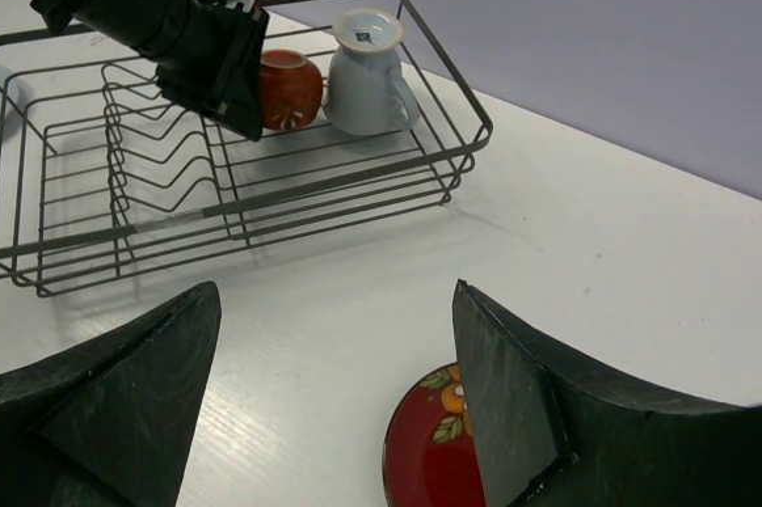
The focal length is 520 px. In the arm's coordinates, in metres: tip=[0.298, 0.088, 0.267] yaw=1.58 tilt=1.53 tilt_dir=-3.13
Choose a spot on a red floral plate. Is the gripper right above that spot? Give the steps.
Red floral plate: pixel (437, 481)
Going straight down, the gripper lands at: (337, 487)
Offset right in the image ≈ 0.069 m
Offset up in the image ≈ 0.003 m
Image right, in the arm's axes = (cos(yaw), sin(yaw)) = (cos(1.58), sin(1.58)) = (-0.009, 1.000)
Image up, in the arm's axes = (-sin(yaw), cos(yaw)) = (-1.000, -0.009)
Move = offset right · image right + offset up · image up = 0.069 · (-0.009, 1.000) + 0.003 · (-1.000, -0.009) = (-0.004, 0.069) m
Goal = tip + move = (0.298, 0.088) + (-0.004, 0.069) = (0.294, 0.157) m
Length of the move = √((-0.004)² + 0.069²) = 0.069 m
Lined up (within 0.02 m)? 0.069 ≥ 0.02, so no
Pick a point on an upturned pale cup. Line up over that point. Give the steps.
Upturned pale cup: pixel (366, 84)
Going straight down, the gripper lands at: (337, 487)
Offset right in the image ≈ 0.020 m
Offset up in the image ≈ 0.337 m
Image right, in the arm's axes = (cos(yaw), sin(yaw)) = (cos(1.58), sin(1.58)) = (-0.009, 1.000)
Image up, in the arm's axes = (-sin(yaw), cos(yaw)) = (-1.000, -0.009)
Move = offset right · image right + offset up · image up = 0.020 · (-0.009, 1.000) + 0.337 · (-1.000, -0.009) = (-0.337, 0.017) m
Goal = tip + move = (0.298, 0.088) + (-0.337, 0.017) = (-0.039, 0.105) m
Length of the move = √((-0.337)² + 0.017²) = 0.337 m
Lined up before moving (within 0.02 m)? 0.337 ≥ 0.02, so no
